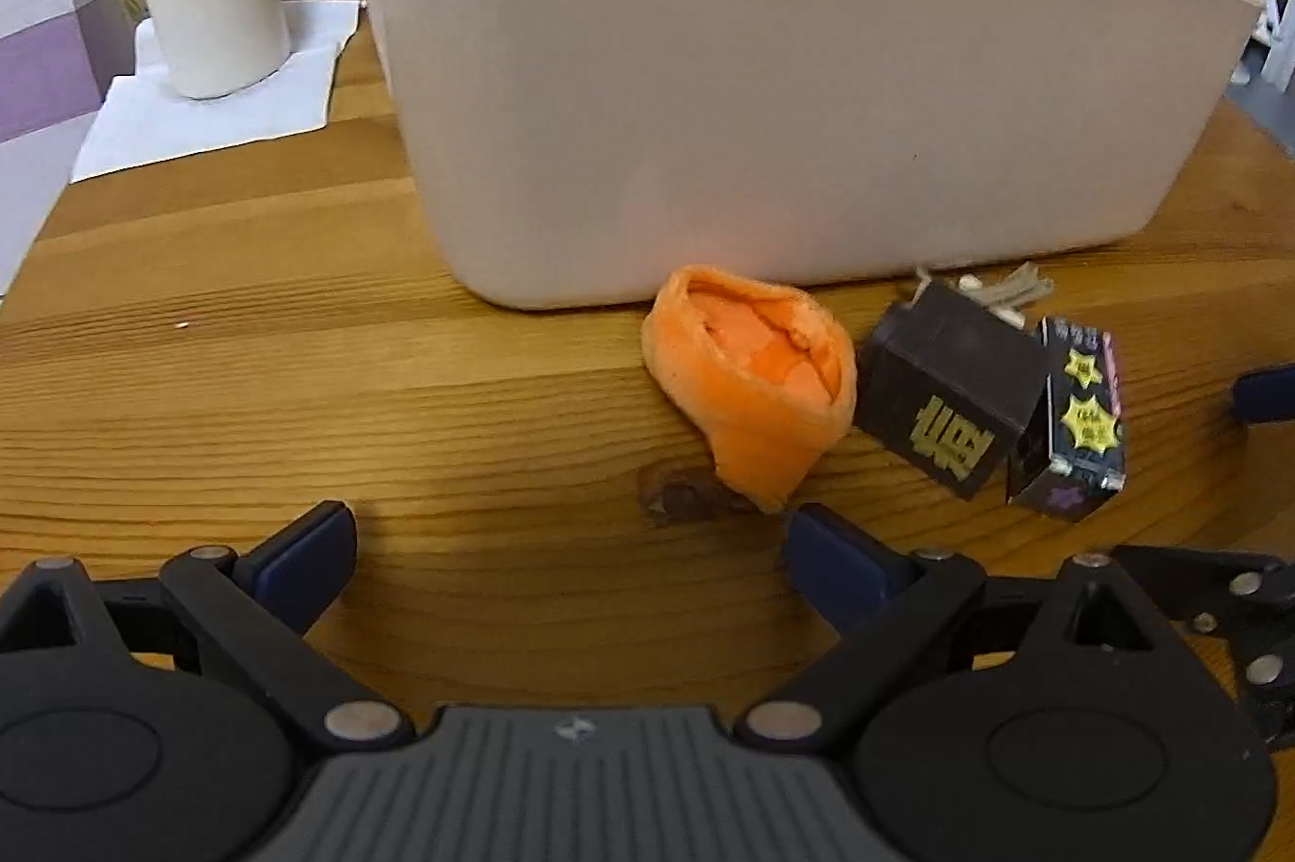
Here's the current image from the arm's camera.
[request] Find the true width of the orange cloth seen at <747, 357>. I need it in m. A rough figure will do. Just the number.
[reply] 0.05
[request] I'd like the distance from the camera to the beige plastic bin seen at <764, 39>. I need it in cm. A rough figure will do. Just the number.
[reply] 13
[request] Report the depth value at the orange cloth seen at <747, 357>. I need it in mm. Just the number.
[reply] 166
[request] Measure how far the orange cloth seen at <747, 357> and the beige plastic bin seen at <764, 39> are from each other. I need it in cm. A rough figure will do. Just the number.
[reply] 7
